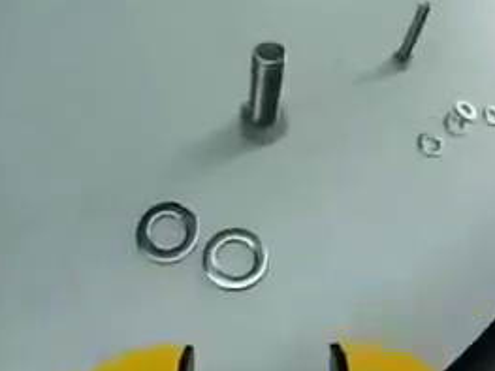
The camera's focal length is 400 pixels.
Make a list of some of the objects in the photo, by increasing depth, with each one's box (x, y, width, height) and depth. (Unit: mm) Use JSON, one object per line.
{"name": "metal washer", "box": [203, 228, 66, 64], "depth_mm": 217}
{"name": "metal washer", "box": [136, 202, 64, 62], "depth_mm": 236}

